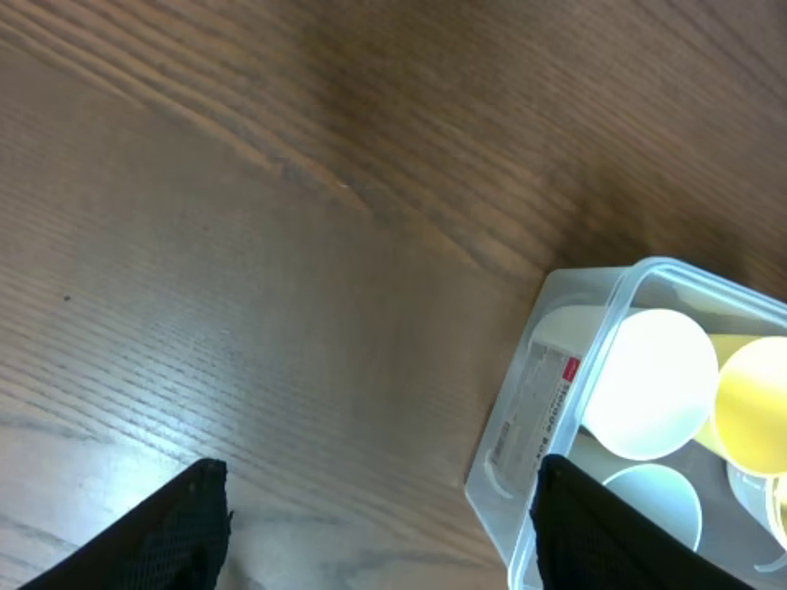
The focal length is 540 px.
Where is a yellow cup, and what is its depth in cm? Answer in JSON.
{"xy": [768, 426], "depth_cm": 29.4}
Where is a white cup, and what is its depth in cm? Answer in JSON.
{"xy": [651, 402], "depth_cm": 27.2}
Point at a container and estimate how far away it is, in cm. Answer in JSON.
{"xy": [550, 379], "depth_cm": 28.6}
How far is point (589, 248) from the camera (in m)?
0.350
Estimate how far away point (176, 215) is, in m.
0.299
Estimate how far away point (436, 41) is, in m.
0.317
